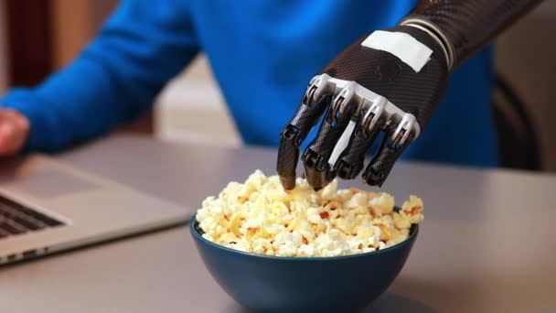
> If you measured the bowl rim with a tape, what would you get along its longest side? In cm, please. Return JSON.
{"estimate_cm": 17.0}
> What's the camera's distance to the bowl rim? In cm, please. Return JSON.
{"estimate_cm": 83.3}
